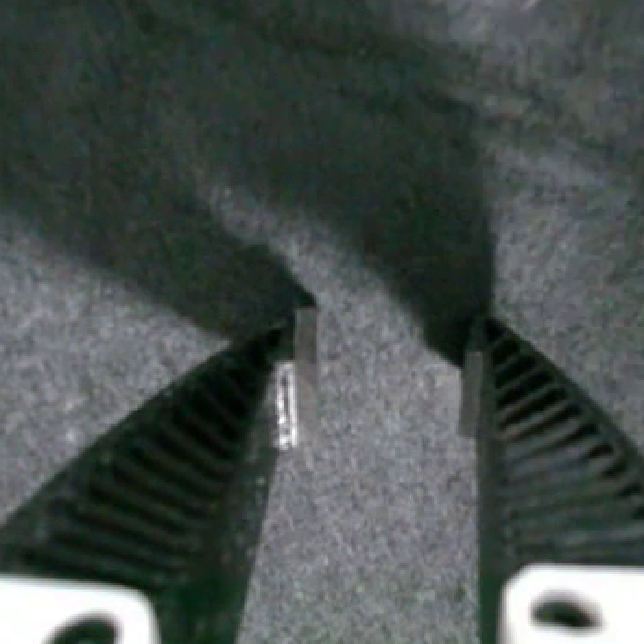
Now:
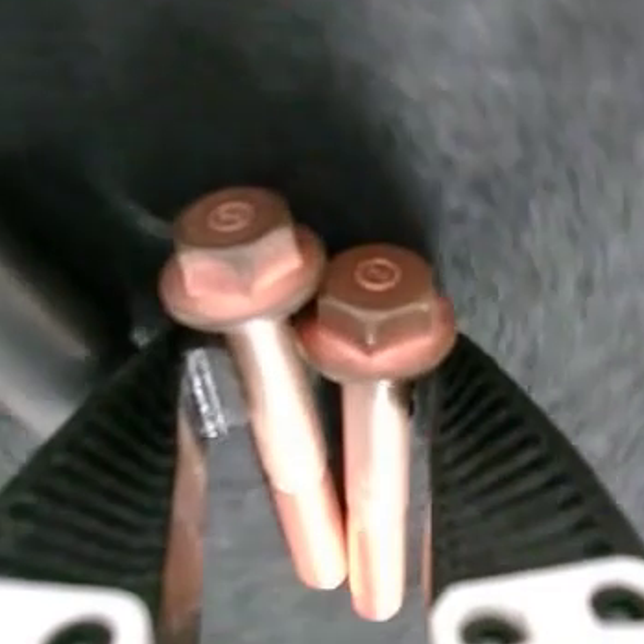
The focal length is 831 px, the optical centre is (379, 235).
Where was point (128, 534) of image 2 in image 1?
on the gripper
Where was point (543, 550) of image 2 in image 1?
on the gripper
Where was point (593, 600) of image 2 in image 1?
on the gripper
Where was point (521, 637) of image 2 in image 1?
on the gripper
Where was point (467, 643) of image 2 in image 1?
on the gripper
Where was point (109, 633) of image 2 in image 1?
on the gripper
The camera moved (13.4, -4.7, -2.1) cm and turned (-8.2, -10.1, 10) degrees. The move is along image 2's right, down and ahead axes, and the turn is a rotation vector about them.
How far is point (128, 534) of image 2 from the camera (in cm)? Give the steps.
Match in image 1: it moves with the camera, so can't triangulate
Depth by eye: about 8.6 cm
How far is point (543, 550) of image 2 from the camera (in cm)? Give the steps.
Match in image 1: it moves with the camera, so can't triangulate
Depth by eye: about 8.4 cm
